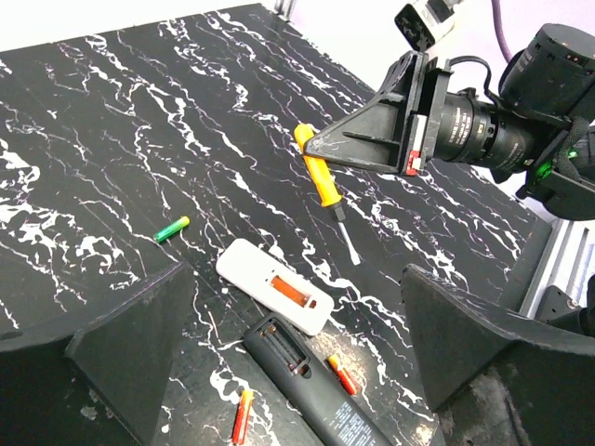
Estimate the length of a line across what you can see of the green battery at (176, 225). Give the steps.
Real size: about 4.2 cm
Edges: (155, 239), (188, 218)
Size in pixels = sqrt((188 - 155)^2 + (239 - 218)^2) = 39 px
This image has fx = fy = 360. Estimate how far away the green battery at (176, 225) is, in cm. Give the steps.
Distance from the camera = focal length * real size / size in pixels = 360 * 4.2 / 39 = 38.8 cm
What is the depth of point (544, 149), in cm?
30.2
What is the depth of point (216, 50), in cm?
62.4
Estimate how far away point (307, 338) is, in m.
0.38
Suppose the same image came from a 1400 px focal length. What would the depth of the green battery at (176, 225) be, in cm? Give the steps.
Distance from the camera = focal length * real size / size in pixels = 1400 * 4.2 / 39 = 150.8 cm
